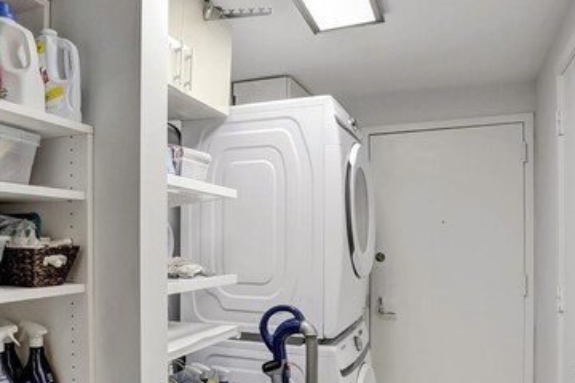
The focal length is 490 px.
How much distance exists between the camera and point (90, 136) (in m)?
1.09

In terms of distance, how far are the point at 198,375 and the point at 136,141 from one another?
114 centimetres

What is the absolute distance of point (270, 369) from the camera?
1830 millimetres

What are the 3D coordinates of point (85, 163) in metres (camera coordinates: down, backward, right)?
(-0.06, -1.07, -0.46)

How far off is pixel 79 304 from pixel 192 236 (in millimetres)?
1177

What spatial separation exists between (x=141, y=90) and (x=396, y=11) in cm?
154

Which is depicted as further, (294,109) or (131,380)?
(294,109)

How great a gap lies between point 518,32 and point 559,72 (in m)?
0.28

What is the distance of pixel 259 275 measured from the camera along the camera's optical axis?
2.12m

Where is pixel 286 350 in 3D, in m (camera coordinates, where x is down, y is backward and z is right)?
(0.66, -2.02, -0.01)

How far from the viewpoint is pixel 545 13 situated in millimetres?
2401

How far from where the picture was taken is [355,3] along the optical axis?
2.11 metres

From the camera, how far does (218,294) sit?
2185 millimetres

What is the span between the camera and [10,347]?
103cm

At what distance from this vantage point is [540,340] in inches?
120

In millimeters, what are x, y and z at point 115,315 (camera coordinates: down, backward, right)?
(277, -1042, -385)

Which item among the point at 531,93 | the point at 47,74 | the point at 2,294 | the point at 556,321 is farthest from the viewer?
the point at 531,93

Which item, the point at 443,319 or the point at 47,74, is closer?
the point at 47,74

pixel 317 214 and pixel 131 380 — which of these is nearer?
pixel 131 380

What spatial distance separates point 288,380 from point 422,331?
1.85 metres

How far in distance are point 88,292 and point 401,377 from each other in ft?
9.53

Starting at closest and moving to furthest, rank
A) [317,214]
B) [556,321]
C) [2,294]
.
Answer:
[2,294], [317,214], [556,321]

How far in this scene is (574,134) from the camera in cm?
221
